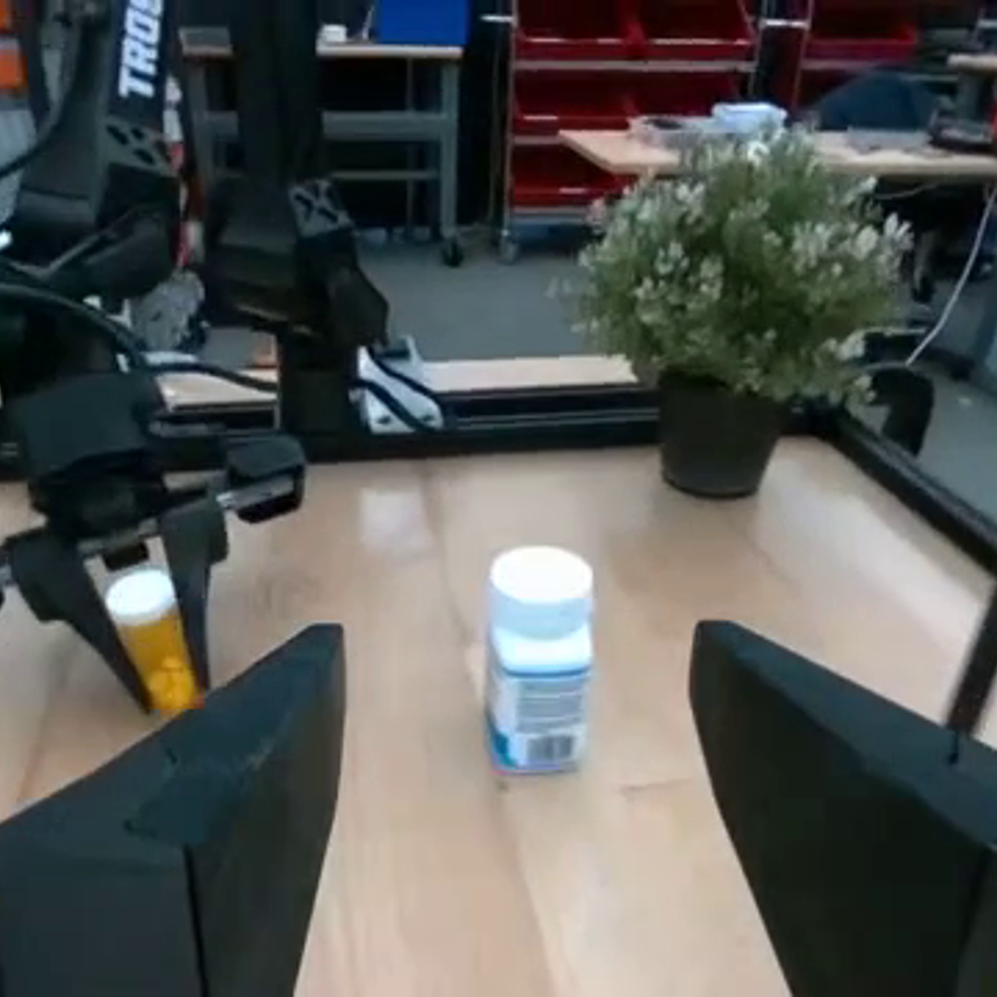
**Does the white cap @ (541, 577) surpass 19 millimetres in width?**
Yes

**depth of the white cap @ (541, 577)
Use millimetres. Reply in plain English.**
Around 343 millimetres.

